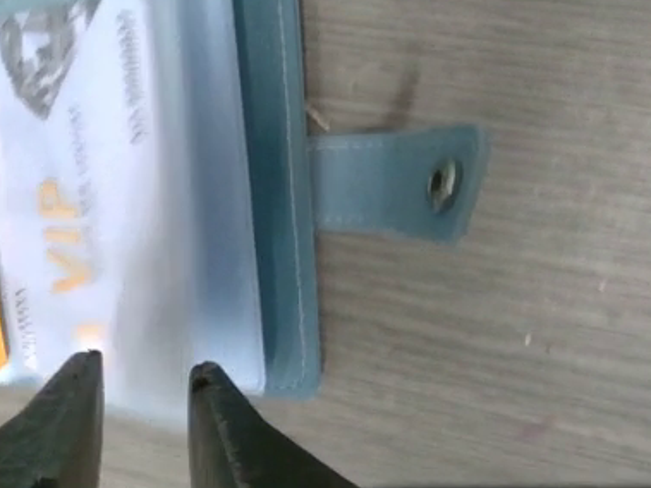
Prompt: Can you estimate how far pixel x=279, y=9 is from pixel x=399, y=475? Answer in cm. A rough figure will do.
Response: ~11 centimeters

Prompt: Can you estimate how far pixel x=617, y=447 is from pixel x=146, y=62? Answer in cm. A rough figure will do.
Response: ~14 centimeters

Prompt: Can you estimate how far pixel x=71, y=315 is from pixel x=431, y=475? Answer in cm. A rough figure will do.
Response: ~10 centimeters

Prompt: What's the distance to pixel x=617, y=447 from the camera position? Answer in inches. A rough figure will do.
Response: ~7 inches

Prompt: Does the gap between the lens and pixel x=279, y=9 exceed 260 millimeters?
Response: no

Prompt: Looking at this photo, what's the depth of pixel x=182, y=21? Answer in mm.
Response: ~156 millimeters

